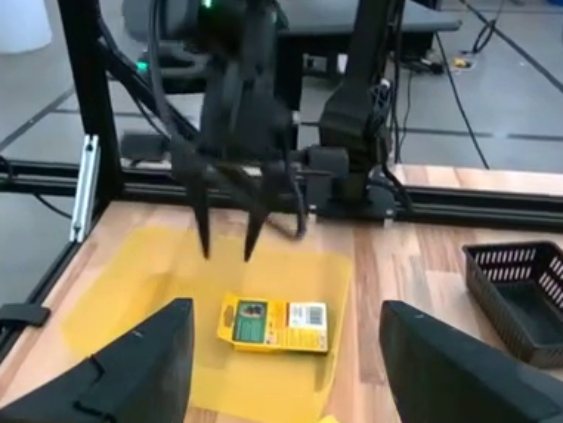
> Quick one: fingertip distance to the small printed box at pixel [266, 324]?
Something like 41.5 cm.
